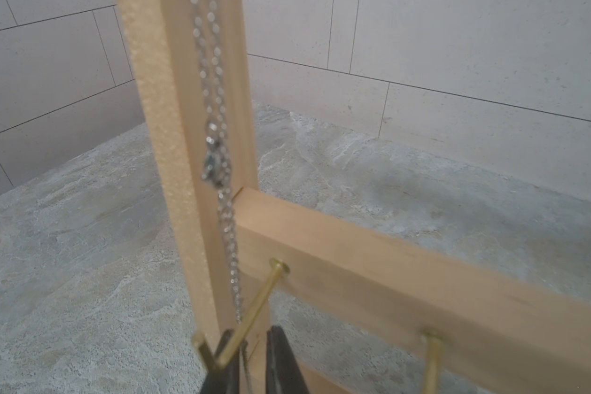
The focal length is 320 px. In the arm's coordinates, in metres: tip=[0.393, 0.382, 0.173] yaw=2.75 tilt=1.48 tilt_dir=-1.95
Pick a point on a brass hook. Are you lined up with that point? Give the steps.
Brass hook: pixel (253, 308)
Spot straight below the gripper: (252, 341)
Gap right in the picture ~ 0.001 m
Gap up in the picture ~ -0.001 m
Picture right, in the arm's axes = (cos(yaw), sin(yaw)) = (cos(2.75), sin(2.75)) = (-0.924, 0.382)
Picture up, in the arm's axes = (-sin(yaw), cos(yaw)) = (-0.382, -0.924)
Move = gap right * picture right + gap up * picture up = 0.001 * (-0.924, 0.382) + (-0.001) * (-0.382, -0.924) = (-0.001, 0.001) m
Target = tip + move = (0.393, 0.382) + (-0.001, 0.001) = (0.392, 0.383) m
Distance to move = sqrt((-0.001)**2 + 0.001**2) = 0.001 m
Lined up (within 0.02 m)? 0.001 < 0.02, so yes
